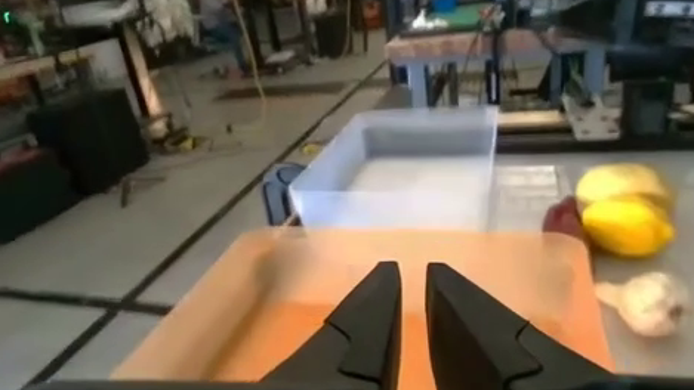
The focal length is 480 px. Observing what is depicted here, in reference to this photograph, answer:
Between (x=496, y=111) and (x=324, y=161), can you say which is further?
(x=496, y=111)

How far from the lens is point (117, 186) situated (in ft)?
10.593

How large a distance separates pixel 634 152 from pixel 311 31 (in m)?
4.996

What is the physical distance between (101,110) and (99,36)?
916 mm

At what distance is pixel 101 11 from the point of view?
3.661 metres

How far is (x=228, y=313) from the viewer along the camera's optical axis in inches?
14.15

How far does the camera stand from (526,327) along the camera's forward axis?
0.232ft

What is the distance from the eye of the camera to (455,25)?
1.763 m

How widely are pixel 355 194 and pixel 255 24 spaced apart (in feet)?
16.931

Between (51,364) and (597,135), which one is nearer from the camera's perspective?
(597,135)

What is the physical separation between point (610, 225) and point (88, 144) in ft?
10.697

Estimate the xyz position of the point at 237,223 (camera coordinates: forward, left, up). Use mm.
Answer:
(2495, 560, -148)

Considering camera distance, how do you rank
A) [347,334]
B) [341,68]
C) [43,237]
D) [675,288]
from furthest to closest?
[341,68] → [43,237] → [675,288] → [347,334]

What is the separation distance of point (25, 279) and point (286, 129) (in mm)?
2053

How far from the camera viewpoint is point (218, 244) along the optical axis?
2.327 m

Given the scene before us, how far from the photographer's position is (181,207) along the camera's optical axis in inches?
109.27

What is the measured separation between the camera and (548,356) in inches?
2.43

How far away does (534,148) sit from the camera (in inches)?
23.68

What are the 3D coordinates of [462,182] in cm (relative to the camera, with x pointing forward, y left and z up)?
(55.4, -13.5, 1.5)

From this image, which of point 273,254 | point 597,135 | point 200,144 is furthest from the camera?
point 200,144

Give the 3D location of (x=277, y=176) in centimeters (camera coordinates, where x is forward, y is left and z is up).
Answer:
(57.6, 8.2, 2.2)

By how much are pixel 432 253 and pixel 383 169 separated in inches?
11.12
